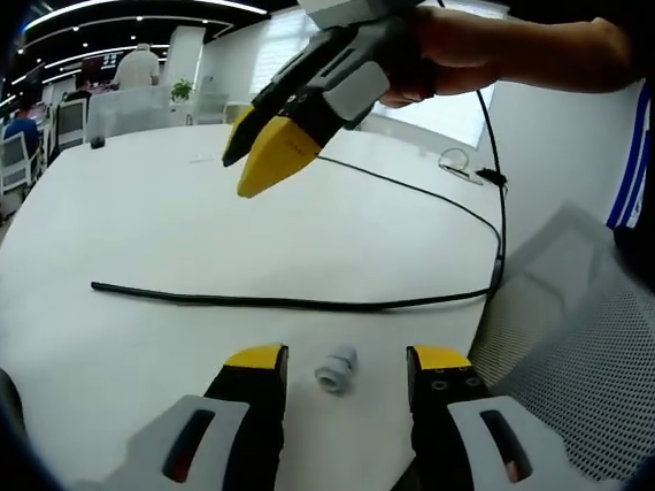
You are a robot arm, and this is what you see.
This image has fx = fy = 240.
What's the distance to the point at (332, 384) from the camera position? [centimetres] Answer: 14.2 cm
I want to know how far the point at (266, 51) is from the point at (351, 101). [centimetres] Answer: 521.8 cm
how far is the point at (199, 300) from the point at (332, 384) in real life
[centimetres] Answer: 12.8 cm
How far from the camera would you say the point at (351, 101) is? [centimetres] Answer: 10.8 cm
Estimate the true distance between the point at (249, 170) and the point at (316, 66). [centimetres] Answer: 8.5 cm
